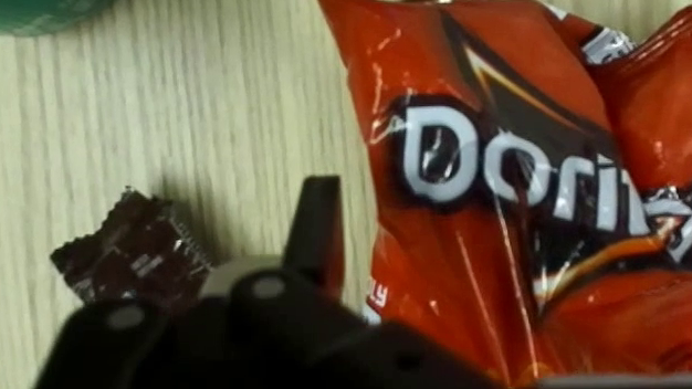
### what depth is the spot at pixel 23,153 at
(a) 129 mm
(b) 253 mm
b

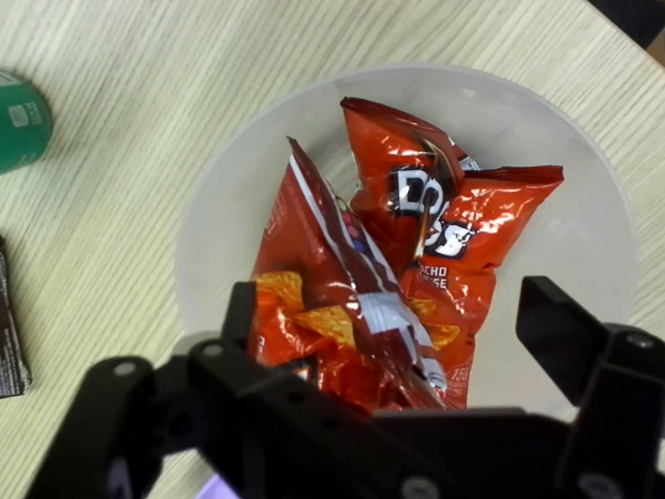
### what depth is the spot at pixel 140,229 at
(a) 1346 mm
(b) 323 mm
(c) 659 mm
b

